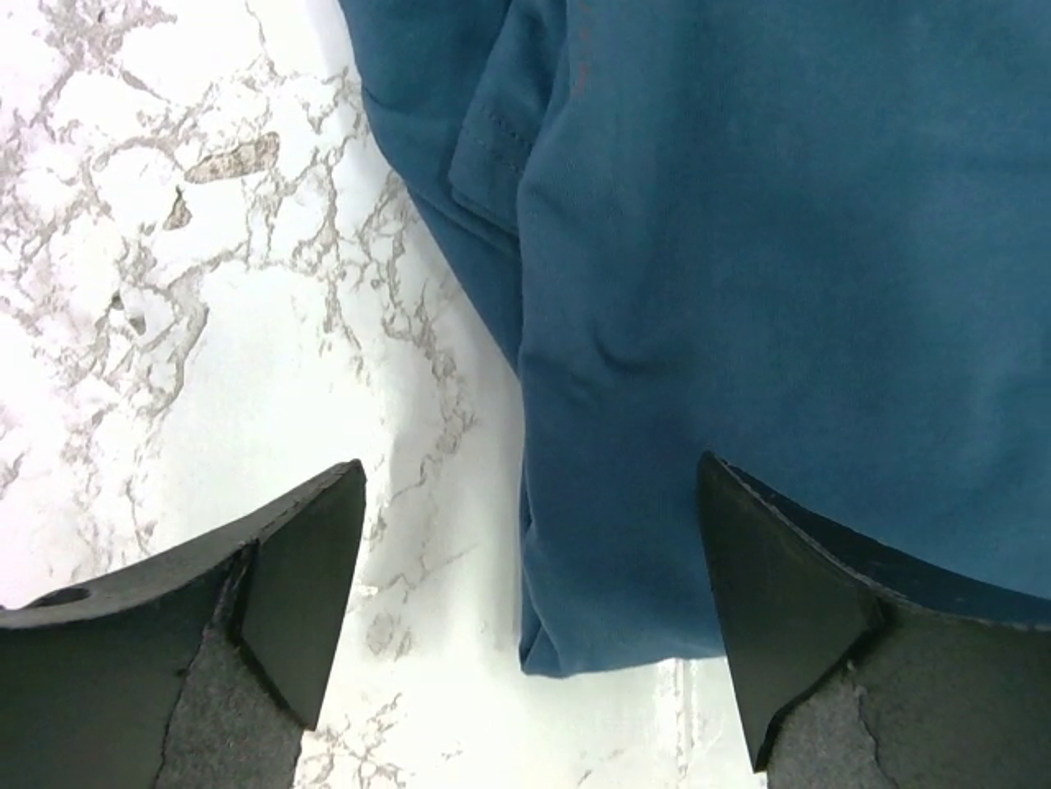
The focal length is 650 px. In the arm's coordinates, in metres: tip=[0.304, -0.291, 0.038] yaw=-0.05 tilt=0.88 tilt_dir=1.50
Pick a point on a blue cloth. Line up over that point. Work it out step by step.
Blue cloth: pixel (746, 230)
Where the gripper would land: (527, 475)
Offset right in the picture ≈ 0.048 m
Offset up in the picture ≈ 0.056 m
Picture right, in the arm's axes = (cos(yaw), sin(yaw)) = (cos(-0.05), sin(-0.05)) = (0.999, -0.050)
Picture up, in the arm's axes = (-sin(yaw), cos(yaw)) = (0.050, 0.999)
Move = offset right × picture right + offset up × picture up = 0.048 × (0.999, -0.050) + 0.056 × (0.050, 0.999) = (0.051, 0.054) m
Goal = tip + move = (0.304, -0.291) + (0.051, 0.054) = (0.355, -0.237) m
Distance to move = √(0.051² + 0.054²) = 0.074 m
Lined up before the move (within 0.02 m)? 0.074 ≥ 0.02, so no
